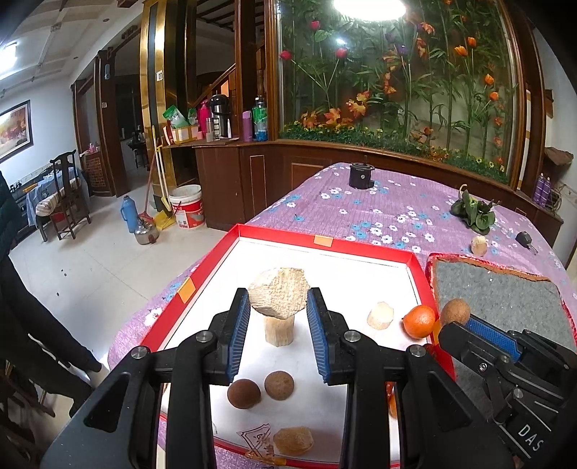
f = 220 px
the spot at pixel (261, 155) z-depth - 1501 millimeters
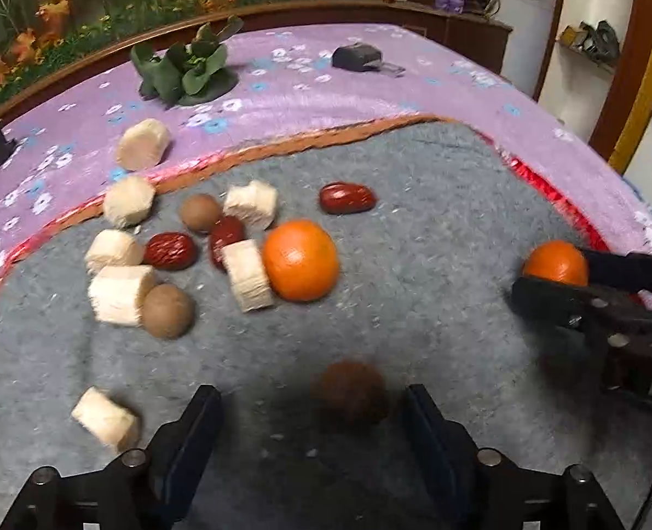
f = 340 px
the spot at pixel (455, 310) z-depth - 148 millimeters
